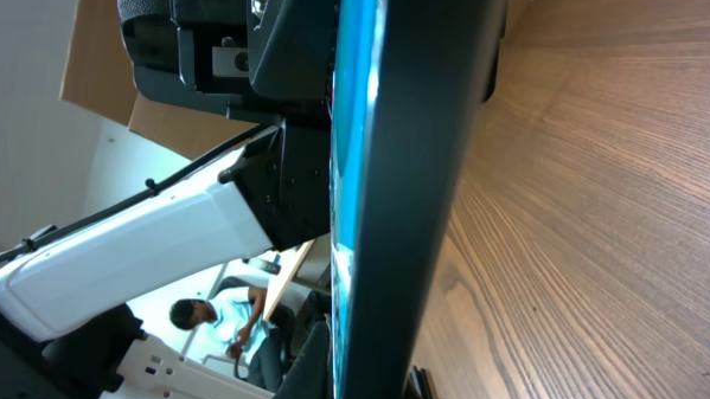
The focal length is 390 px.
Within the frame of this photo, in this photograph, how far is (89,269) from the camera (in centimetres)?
23.4

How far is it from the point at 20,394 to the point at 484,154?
61.6 cm

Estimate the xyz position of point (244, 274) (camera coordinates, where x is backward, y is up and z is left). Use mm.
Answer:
(-2779, -542, 802)

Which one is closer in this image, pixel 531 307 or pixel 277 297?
pixel 531 307

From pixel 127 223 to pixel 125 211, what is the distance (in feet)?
0.05

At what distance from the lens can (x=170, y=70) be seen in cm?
19.6

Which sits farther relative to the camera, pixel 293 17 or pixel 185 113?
pixel 185 113

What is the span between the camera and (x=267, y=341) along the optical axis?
248.2 centimetres

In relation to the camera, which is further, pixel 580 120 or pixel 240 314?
pixel 240 314

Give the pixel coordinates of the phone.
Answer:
(407, 165)

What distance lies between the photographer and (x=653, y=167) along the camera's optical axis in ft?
1.17

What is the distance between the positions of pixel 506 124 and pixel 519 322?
32.4 cm

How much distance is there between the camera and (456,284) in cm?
55.4

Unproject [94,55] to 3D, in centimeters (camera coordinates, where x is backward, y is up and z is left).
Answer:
(-74.4, 28.6, 51.5)

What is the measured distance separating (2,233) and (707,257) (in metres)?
3.13

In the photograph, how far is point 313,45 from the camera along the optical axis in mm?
81

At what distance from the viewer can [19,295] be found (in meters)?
0.24

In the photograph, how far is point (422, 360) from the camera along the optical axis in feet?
1.82
